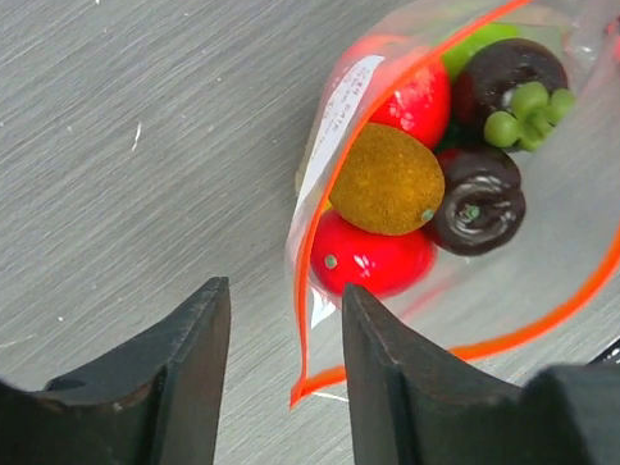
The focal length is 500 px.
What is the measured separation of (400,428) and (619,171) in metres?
0.46

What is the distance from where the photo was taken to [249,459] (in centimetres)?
39.7

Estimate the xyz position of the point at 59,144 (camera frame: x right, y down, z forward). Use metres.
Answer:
(-0.206, -0.073, 0.403)

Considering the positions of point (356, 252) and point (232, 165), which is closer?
point (356, 252)

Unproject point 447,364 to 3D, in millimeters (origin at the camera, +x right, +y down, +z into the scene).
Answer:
(23, 22, 85)

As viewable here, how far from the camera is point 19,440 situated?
3.9 centimetres

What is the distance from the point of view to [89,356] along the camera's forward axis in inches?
15.48

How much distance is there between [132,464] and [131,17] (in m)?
0.43

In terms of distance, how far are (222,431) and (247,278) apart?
0.404ft

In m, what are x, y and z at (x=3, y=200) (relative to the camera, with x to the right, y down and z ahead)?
(-0.250, -0.026, 0.396)

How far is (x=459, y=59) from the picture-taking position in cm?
31.4

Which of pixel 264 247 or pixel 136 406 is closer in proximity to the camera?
pixel 136 406

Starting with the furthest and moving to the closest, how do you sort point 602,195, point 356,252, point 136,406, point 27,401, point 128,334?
point 602,195 > point 128,334 > point 356,252 > point 136,406 > point 27,401

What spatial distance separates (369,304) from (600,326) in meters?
0.39

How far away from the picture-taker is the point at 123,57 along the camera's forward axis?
413 mm

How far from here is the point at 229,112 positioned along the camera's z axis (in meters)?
0.42

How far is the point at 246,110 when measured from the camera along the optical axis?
41.8cm

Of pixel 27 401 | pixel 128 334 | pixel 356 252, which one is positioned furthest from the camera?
pixel 128 334

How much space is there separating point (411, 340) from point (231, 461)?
350mm

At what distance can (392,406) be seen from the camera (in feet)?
0.24

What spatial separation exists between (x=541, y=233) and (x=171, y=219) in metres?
0.31

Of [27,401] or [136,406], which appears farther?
[136,406]

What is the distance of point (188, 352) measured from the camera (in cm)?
8.9
